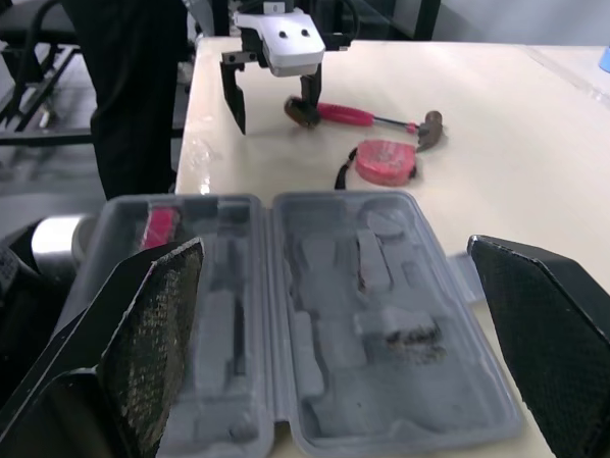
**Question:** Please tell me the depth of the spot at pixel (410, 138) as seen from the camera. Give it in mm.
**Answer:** Its depth is about 433 mm.

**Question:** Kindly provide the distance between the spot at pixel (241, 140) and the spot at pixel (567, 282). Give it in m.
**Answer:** Around 0.390 m.

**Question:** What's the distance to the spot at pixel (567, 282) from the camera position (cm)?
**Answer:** Approximately 6.8 cm.

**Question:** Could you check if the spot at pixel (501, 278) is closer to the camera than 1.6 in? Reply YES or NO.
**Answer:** NO

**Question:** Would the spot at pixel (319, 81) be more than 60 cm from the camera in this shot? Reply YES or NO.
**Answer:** NO

